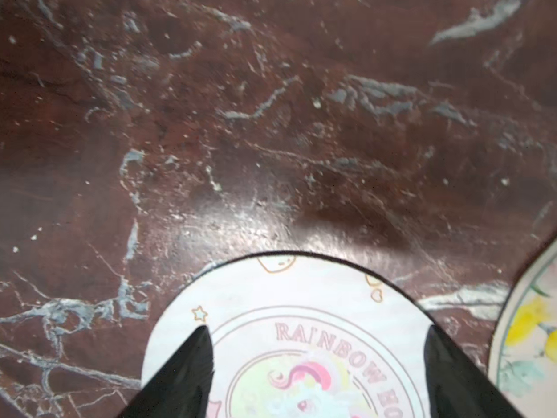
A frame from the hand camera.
- The rainbow-horse coaster at (x=302, y=350) — how much sideways and how much up or down to line up?
- 7 millimeters left, 56 millimeters down
- What's the camera depth reading for the rainbow-horse coaster at (x=302, y=350)?
- 152 millimeters
